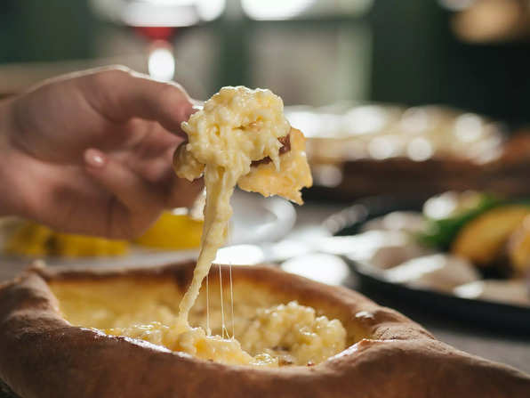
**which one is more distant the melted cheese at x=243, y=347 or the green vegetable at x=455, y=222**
The green vegetable

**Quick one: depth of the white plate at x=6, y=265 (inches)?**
Approx. 28.6 inches

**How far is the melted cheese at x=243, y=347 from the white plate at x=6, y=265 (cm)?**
Approx. 29.1 centimeters

